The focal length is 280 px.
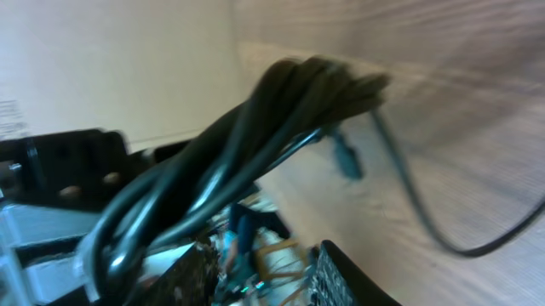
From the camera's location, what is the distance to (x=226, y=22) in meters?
0.723

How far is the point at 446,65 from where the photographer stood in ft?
0.712

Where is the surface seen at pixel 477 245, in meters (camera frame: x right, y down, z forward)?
(0.173, 0.078, 0.228)

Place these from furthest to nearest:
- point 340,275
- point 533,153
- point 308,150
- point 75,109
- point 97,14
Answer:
point 75,109
point 97,14
point 308,150
point 533,153
point 340,275

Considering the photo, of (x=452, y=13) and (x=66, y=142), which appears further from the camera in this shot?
(x=452, y=13)

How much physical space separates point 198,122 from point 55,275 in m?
0.707

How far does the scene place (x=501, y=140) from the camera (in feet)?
0.632

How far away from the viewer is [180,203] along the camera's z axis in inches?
3.67

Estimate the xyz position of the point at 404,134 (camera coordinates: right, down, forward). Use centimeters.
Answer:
(13.4, -1.7, 27.4)

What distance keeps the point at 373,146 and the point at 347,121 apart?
0.054 m

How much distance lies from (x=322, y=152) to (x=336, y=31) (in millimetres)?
184

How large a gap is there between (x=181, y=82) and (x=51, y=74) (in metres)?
0.291

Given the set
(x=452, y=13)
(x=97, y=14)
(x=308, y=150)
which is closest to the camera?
(x=452, y=13)

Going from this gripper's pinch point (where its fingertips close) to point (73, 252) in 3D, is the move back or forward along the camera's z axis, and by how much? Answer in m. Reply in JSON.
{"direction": "forward", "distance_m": 0.027}

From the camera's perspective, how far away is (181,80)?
2.427 ft

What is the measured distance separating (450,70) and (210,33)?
0.634 meters

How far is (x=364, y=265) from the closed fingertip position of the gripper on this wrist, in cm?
36.4

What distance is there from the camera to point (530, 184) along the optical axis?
7.19 inches

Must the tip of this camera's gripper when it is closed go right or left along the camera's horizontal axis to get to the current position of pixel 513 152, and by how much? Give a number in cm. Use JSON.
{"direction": "right", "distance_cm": 16.7}

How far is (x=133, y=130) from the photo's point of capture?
0.747m

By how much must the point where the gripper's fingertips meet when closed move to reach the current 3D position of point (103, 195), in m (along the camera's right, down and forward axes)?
(-0.089, -0.011, 0.051)

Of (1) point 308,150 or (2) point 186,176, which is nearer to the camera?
(2) point 186,176

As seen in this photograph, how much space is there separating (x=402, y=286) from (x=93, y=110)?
75.7cm

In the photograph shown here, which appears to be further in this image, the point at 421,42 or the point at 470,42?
the point at 421,42

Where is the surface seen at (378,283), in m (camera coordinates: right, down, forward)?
(0.149, 0.182, 0.378)

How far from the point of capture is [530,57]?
167 millimetres

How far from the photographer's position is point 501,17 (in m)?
0.176
